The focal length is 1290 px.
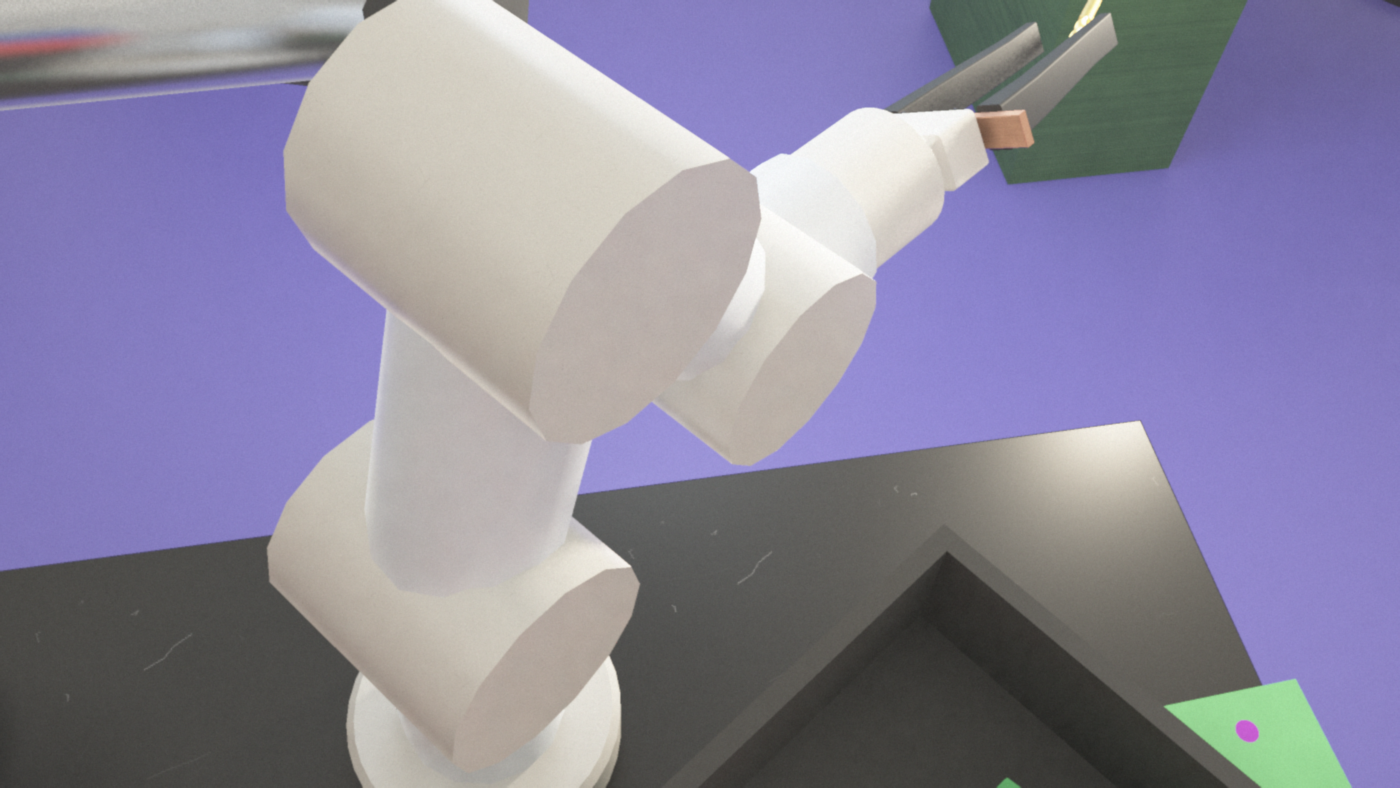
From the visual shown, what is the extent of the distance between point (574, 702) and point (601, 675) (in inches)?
0.74

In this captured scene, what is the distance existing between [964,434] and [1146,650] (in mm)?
856

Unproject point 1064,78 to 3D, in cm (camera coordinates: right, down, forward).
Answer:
(18.6, -16.1, 65.7)

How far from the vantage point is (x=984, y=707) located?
26.26 inches

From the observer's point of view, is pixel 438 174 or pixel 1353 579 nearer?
pixel 438 174

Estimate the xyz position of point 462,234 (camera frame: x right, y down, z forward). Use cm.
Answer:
(-6.5, -4.4, 35.3)

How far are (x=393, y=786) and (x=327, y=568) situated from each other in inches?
6.38

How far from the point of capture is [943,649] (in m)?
0.69

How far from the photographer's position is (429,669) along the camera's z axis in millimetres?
463

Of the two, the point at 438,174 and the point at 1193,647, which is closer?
the point at 438,174

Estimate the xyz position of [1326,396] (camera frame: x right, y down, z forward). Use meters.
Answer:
(0.779, 0.003, 1.602)

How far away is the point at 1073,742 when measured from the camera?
2.139 feet

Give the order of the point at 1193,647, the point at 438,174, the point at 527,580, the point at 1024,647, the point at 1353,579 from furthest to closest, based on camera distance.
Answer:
the point at 1353,579
the point at 1193,647
the point at 1024,647
the point at 527,580
the point at 438,174

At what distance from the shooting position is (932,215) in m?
0.62

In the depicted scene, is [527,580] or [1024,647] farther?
[1024,647]

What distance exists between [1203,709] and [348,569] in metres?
0.45

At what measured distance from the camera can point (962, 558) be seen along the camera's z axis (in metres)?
0.64

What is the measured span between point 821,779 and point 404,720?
0.21 meters

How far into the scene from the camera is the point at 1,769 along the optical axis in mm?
629

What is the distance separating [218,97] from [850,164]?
4.851ft

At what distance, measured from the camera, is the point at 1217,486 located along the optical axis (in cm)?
151.6

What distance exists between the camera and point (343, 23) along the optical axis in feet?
1.67

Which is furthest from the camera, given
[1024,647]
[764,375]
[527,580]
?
[1024,647]
